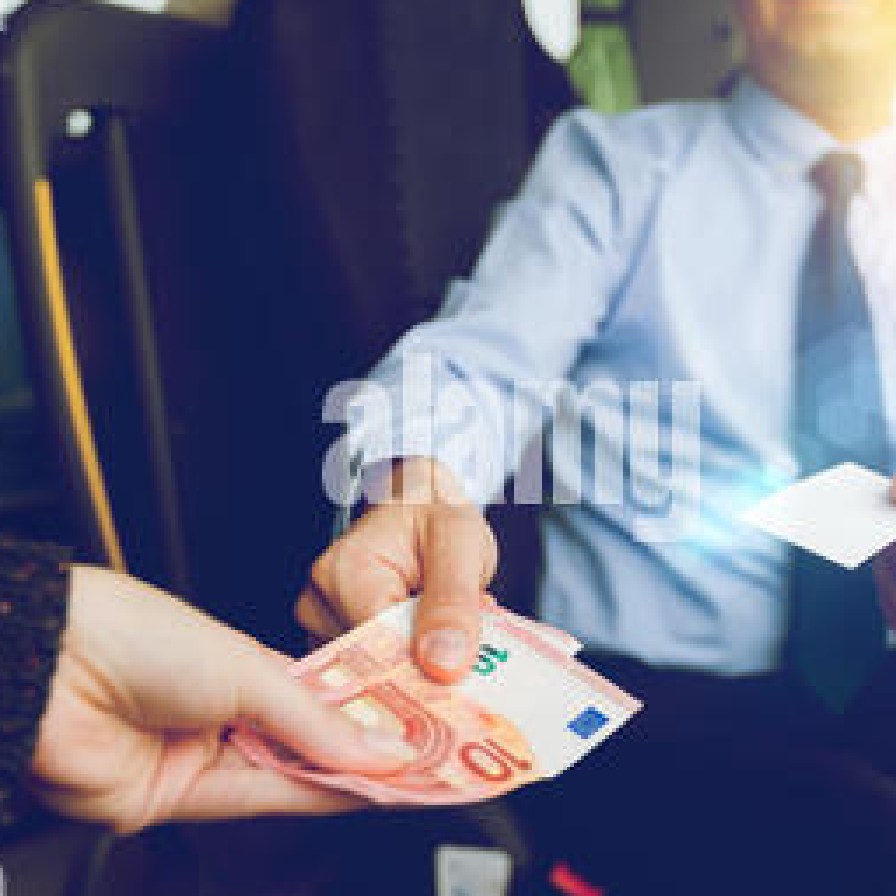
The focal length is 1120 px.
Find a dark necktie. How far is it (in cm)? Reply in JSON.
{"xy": [827, 442], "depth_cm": 81.1}
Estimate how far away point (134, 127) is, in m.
0.753
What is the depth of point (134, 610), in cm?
60.3
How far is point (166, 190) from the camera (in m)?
0.775
